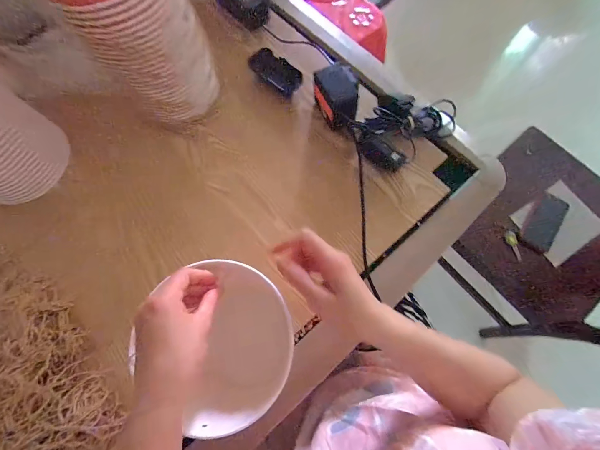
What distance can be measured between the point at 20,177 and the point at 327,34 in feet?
2.020

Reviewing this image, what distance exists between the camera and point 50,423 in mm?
357

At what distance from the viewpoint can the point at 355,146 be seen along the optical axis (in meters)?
0.467

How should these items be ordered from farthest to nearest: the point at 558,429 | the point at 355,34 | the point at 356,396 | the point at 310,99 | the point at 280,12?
the point at 355,34 → the point at 280,12 → the point at 310,99 → the point at 356,396 → the point at 558,429

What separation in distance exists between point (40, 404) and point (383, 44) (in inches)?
41.50

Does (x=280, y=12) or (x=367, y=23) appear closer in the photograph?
(x=280, y=12)

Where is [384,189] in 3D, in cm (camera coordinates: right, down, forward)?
(13.9, -5.8, 47.3)

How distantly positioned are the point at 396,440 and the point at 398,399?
124mm

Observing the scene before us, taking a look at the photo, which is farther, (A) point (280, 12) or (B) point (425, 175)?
(A) point (280, 12)

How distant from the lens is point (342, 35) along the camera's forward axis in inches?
23.55

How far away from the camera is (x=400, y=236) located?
1.508 ft

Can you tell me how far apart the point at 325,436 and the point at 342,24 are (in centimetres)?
99.0

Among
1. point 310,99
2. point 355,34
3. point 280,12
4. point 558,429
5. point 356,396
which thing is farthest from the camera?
point 355,34

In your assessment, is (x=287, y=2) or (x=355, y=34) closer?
(x=287, y=2)

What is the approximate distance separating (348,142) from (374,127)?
0.155 ft

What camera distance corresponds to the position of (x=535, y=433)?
0.233 meters

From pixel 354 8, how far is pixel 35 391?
109.7cm

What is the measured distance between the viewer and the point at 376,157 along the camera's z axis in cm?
47.3

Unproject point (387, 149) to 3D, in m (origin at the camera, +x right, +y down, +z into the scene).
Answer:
(0.142, -0.123, 0.469)

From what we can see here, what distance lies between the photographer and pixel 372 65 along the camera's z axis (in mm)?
568

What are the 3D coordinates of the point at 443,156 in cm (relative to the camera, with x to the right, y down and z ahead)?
(23.6, -11.2, 47.4)

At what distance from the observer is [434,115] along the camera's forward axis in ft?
1.617

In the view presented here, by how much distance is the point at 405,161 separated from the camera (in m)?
0.472
